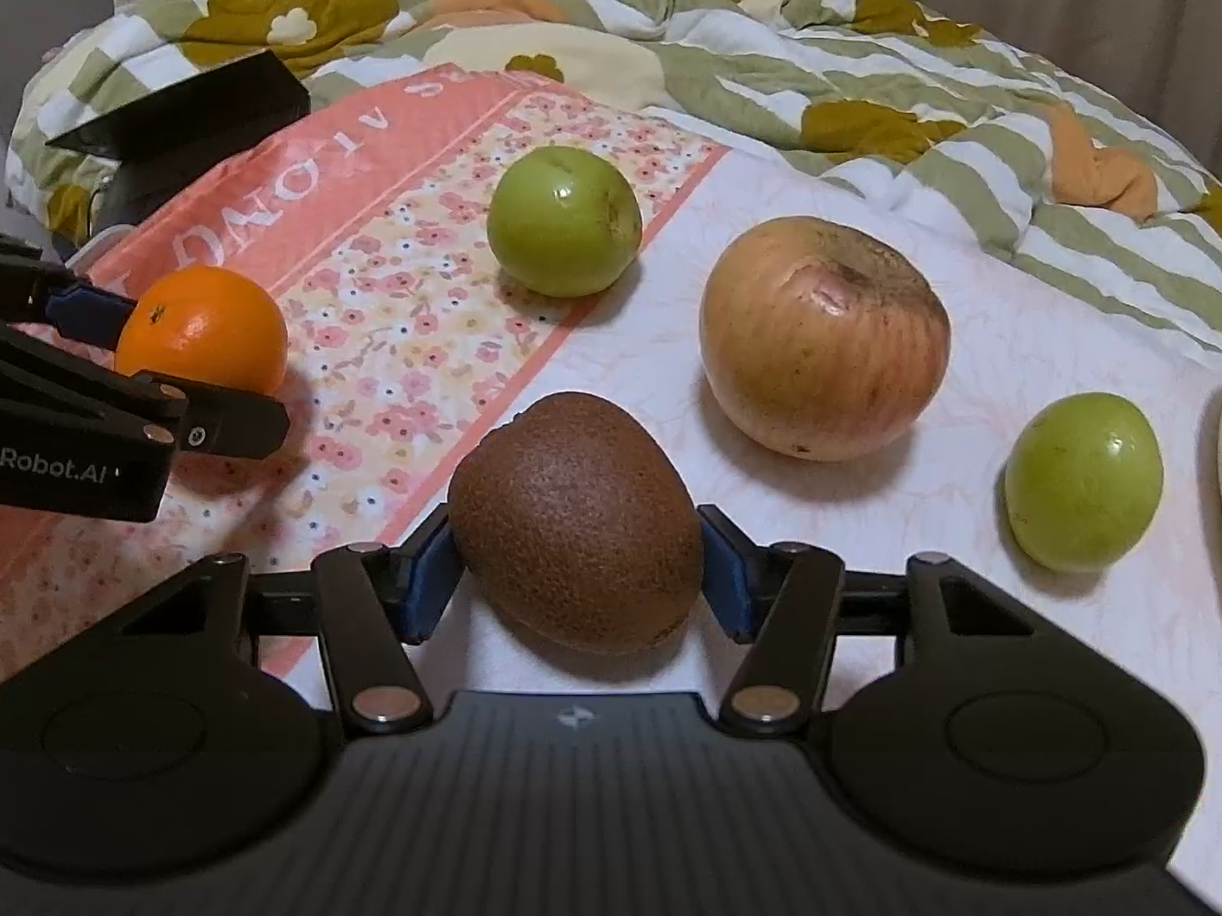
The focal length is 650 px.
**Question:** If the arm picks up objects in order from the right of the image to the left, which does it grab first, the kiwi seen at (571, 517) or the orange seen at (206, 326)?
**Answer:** the kiwi

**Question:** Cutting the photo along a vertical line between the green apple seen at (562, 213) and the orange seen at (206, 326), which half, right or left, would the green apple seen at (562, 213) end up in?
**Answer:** right

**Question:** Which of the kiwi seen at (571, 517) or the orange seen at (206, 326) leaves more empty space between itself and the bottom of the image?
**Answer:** the orange

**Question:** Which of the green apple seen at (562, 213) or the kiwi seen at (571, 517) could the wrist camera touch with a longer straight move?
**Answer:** the green apple

